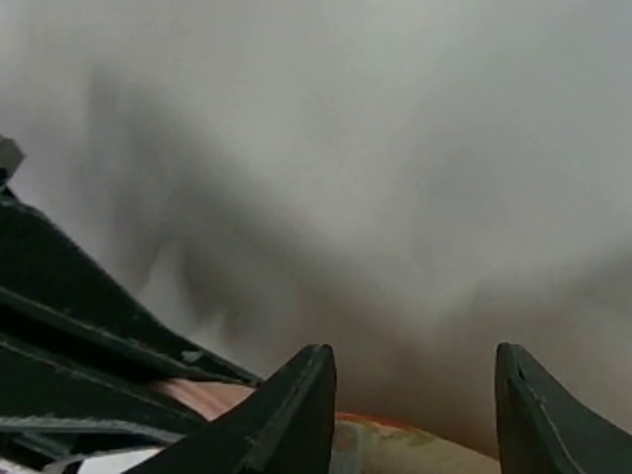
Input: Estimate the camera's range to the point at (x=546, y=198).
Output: about 154 millimetres
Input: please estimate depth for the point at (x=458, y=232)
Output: about 176 millimetres
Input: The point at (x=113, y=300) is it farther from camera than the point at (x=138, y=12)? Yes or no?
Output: no
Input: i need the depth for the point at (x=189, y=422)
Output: about 170 millimetres
